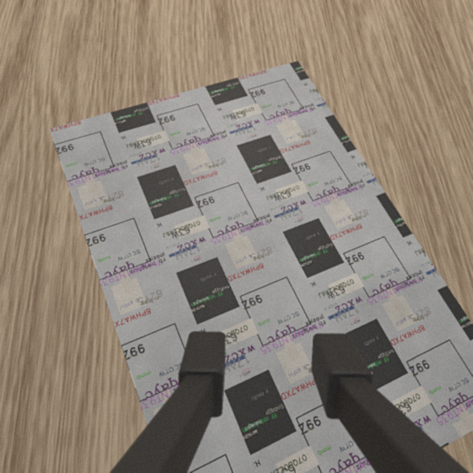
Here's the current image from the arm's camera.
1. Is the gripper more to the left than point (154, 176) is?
No
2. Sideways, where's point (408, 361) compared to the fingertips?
0.096 metres to the right
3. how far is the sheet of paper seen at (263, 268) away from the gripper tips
0.146 metres
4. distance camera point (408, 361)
0.253 metres
